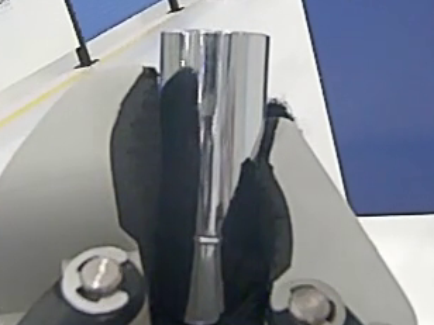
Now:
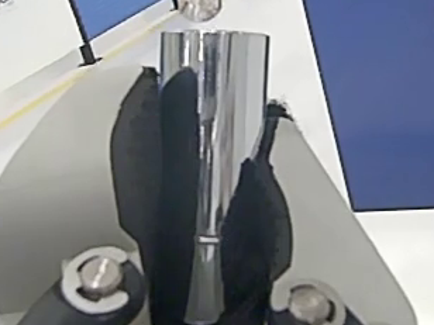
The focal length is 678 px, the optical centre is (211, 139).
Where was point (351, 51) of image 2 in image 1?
[351, 55]
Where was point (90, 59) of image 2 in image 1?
[87, 61]
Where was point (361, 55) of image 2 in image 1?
[361, 60]
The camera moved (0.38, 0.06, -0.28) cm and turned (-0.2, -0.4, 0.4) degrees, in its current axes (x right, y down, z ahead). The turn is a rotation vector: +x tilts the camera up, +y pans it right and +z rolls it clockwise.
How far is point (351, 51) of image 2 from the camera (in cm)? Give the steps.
In image 1: (351, 55)
Lens distortion: small
Without the rotation = (351, 55) rotated by (0.2, 0.4, -0.4) degrees = (355, 51)
Parallax in x = 355 - 351 = 4 px, too small to triangulate
Depth ≈ 67.8 cm
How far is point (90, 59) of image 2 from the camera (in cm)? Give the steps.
In image 1: (87, 61)
Lens distortion: small
Without the rotation = (87, 61) rotated by (0.2, 0.4, -0.4) degrees = (91, 60)
Parallax in x = 91 - 90 = 1 px, too small to triangulate
Depth ≈ 482.4 cm
